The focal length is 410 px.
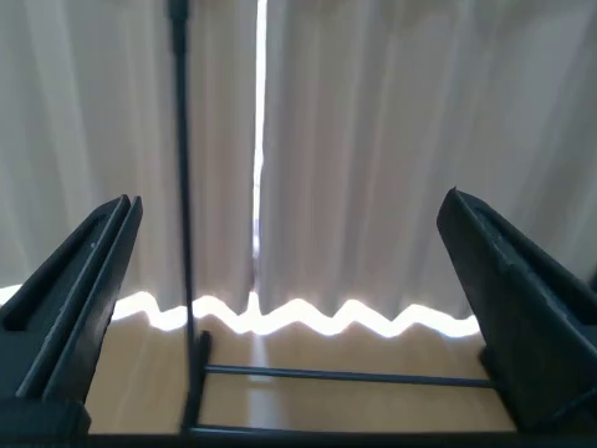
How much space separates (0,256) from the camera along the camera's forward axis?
3.563ft

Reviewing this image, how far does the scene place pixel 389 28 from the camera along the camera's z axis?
2.675 feet

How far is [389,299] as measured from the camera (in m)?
1.164

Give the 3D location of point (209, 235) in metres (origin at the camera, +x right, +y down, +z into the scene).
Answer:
(-0.240, 0.032, 1.062)

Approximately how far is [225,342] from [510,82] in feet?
3.029

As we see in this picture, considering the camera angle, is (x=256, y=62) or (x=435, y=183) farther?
(x=435, y=183)

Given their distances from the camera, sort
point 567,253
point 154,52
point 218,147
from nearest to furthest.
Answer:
point 154,52 < point 218,147 < point 567,253

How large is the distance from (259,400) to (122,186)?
0.631 m

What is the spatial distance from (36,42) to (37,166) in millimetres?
298

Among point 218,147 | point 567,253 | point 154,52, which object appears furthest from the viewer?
point 567,253

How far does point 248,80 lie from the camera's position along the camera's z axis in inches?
33.43

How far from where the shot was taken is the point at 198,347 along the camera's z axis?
41.65 inches

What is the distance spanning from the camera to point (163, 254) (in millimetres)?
1045

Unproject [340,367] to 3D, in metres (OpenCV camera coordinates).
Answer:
(0.106, 0.381, 1.084)

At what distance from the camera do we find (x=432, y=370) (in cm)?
111.4

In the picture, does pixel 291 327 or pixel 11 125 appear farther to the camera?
pixel 291 327

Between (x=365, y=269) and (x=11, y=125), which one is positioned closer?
(x=11, y=125)

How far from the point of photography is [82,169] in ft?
3.127

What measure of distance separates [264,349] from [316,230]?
0.358m

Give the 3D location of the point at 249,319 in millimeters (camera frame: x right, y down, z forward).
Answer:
(-145, 275, 1161)

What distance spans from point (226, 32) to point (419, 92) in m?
0.422

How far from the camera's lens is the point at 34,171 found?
3.123 feet

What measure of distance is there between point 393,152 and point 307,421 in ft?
2.155
